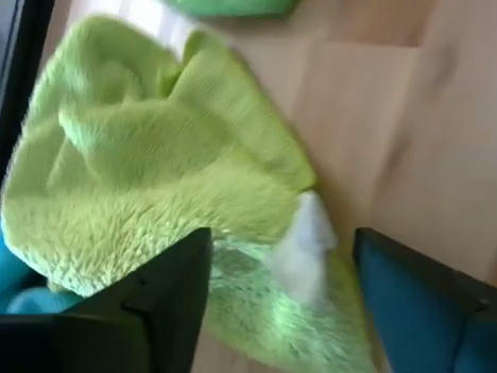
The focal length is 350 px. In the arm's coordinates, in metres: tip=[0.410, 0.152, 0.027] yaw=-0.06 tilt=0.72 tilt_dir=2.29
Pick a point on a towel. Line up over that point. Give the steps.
Towel: pixel (159, 154)
Spot straight below the gripper: (304, 244)
Gap right in the image ~ -0.075 m
Gap up in the image ~ 0.041 m
Image right, in the arm's axes = (cos(yaw), sin(yaw)) = (cos(-0.06), sin(-0.06)) = (0.998, -0.060)
Image up, in the arm's axes = (-sin(yaw), cos(yaw)) = (0.060, 0.998)
Move = gap right * image right + gap up * image up = -0.075 * (0.998, -0.060) + 0.041 * (0.060, 0.998) = (-0.072, 0.045) m
New position = tip + move = (0.410, 0.152) + (-0.072, 0.045) = (0.338, 0.197) m
Length of the move = sqrt((-0.072)**2 + 0.045**2) = 0.085 m
Already lined up (within 0.02 m)? 0.085 >= 0.02, so no
